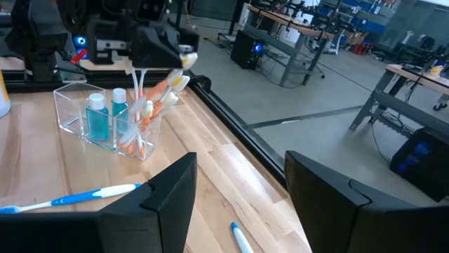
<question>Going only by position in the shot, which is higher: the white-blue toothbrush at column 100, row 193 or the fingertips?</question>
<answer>The fingertips.</answer>
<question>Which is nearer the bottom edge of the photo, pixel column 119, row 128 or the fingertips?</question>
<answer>The fingertips.</answer>
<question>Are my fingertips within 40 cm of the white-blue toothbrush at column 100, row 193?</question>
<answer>Yes.</answer>
